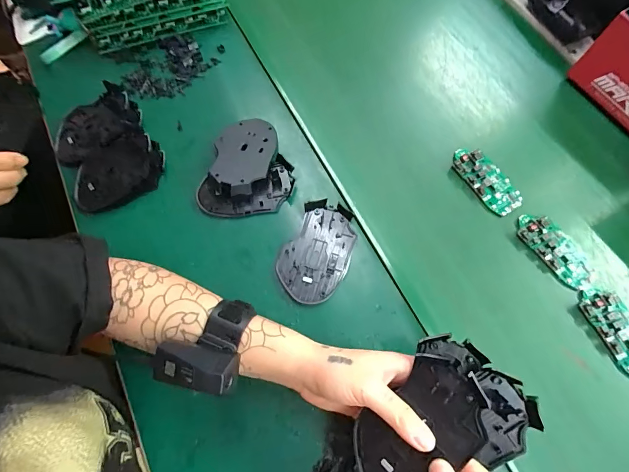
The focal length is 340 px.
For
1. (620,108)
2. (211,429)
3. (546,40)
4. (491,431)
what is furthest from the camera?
(546,40)

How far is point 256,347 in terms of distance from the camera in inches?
11.88

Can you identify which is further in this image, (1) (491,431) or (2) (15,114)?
(2) (15,114)

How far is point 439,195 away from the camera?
438 mm

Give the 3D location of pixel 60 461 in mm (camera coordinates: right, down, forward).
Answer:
(-148, 131, 198)

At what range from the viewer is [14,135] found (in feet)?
1.249

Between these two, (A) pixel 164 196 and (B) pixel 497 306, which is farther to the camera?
(A) pixel 164 196

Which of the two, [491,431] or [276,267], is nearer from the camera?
[491,431]

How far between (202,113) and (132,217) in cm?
16.6

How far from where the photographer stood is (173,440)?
33.1cm

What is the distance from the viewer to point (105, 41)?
19.46 inches

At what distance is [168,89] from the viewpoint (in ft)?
1.557

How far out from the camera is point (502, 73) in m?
0.492

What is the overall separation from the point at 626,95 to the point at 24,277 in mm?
664

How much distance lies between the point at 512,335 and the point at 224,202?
0.357 meters

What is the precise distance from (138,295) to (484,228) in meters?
0.384

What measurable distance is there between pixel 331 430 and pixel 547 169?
48.1cm

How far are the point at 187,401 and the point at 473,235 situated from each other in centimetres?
36.6

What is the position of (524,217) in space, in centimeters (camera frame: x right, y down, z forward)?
(25.0, -2.2, 40.4)

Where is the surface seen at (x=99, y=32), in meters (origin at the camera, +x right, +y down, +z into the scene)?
(-0.303, -0.288, 0.481)

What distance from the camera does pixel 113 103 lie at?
433 millimetres

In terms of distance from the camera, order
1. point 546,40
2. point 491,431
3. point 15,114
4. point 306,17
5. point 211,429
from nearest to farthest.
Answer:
point 491,431
point 211,429
point 15,114
point 546,40
point 306,17

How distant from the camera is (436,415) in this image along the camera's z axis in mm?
261
